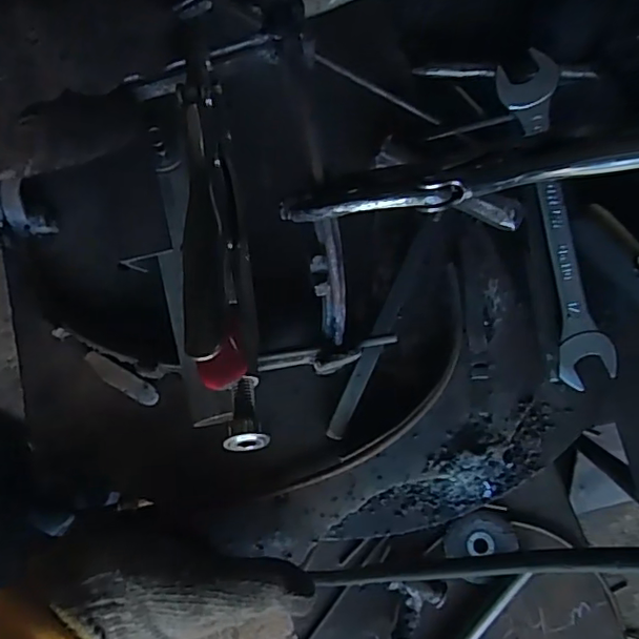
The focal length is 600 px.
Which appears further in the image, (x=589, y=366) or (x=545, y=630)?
(x=545, y=630)

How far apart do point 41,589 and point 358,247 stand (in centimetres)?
25.0

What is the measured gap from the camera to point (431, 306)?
35.9 cm

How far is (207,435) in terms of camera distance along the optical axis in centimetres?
34.3

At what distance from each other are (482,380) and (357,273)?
9.9cm

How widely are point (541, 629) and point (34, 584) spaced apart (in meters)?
0.525

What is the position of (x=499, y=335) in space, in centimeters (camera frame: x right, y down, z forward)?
(10.9, 1.0, 36.1)

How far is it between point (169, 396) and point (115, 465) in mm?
48

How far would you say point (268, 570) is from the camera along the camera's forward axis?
11.70 inches

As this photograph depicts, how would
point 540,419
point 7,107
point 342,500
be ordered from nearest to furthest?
point 7,107 < point 342,500 < point 540,419

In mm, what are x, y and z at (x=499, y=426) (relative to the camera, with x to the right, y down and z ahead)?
(106, 63, 349)

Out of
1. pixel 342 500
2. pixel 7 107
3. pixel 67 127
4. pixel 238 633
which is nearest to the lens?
pixel 7 107

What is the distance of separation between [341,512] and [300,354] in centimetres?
9.3

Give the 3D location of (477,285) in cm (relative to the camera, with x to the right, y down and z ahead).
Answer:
(9.7, -2.1, 36.5)

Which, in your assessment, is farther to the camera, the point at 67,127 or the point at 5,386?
the point at 5,386

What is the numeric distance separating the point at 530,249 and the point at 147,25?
256 mm

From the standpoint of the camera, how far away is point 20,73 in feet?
0.685

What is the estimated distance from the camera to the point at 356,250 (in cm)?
37.0

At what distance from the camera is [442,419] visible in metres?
0.349

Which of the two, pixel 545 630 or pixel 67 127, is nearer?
pixel 67 127

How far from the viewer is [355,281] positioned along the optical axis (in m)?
0.369

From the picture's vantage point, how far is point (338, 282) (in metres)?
0.285

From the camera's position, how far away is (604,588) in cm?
60.5
